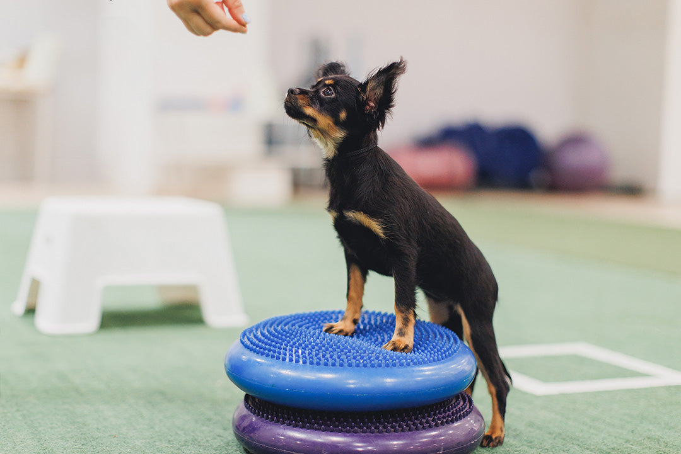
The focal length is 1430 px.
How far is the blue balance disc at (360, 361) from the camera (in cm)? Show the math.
Edge pixels: (224, 361), (475, 361)
Physical span ≈ 38.1 cm
Apparent span = 475 - 224 = 251 px
Distance = focal length * physical span / apparent span = 1430 * 38.1 / 251 = 217.1 cm
